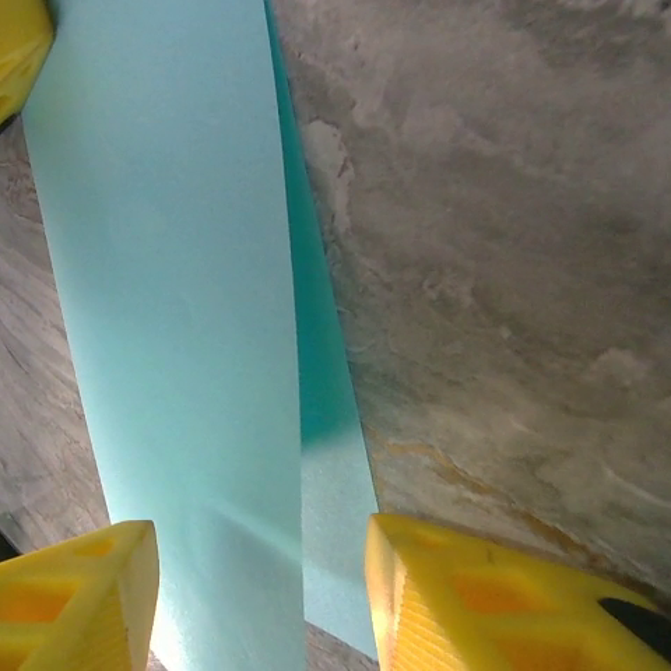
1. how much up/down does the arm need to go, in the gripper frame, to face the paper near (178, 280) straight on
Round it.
3 cm up
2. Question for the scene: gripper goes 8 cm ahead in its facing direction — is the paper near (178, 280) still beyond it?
No
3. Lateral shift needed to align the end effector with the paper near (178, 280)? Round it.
2 cm left
